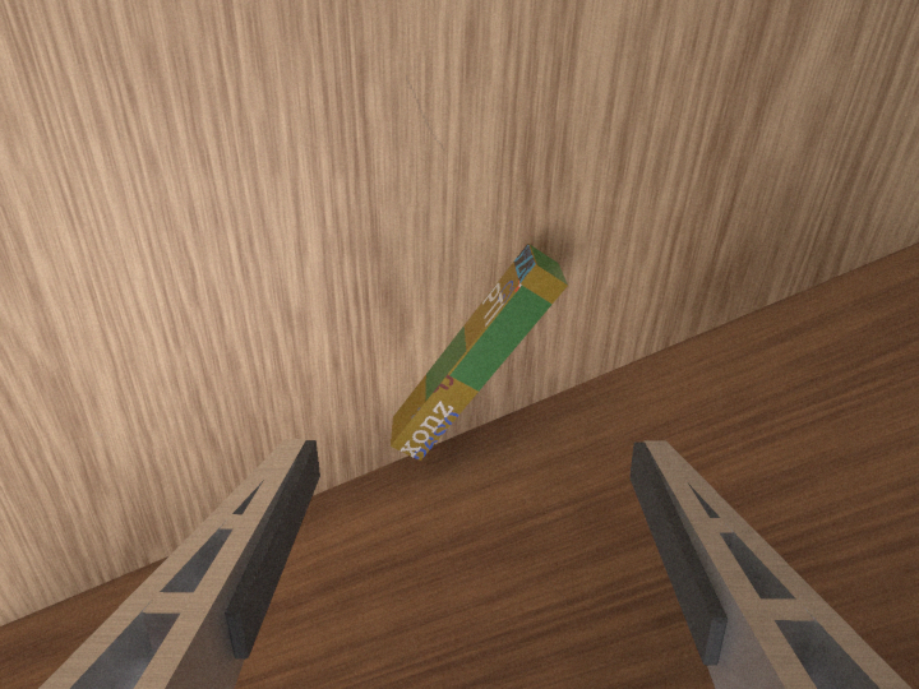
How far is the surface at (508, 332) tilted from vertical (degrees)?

90

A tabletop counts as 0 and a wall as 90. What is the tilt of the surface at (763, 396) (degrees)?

90

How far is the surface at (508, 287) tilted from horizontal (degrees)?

89

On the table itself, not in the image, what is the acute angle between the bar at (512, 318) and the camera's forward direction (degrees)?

38

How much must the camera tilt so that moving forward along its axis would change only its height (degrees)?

31

